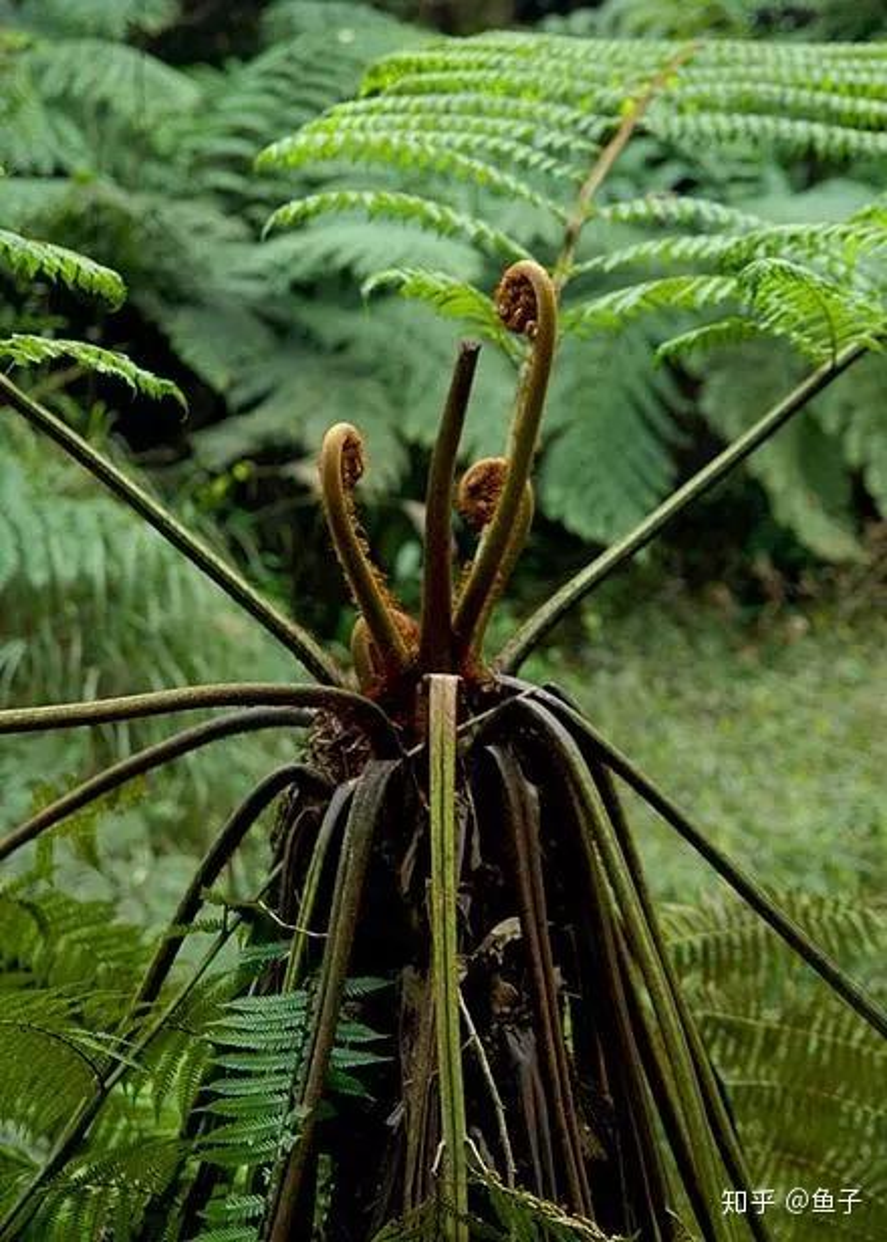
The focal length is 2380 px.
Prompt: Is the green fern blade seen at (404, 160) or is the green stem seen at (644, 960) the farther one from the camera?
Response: The green fern blade.

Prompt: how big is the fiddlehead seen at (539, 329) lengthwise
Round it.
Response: 1 foot.

